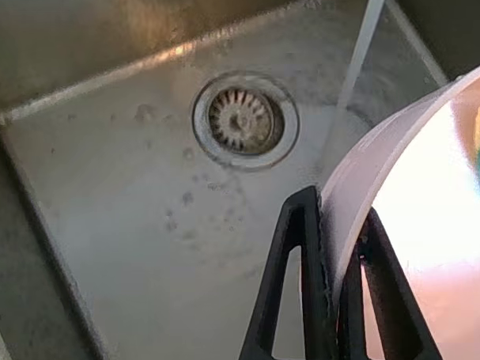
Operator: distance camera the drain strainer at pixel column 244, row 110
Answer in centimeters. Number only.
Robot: 54.6
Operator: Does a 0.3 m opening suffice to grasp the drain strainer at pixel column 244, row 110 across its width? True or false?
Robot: true
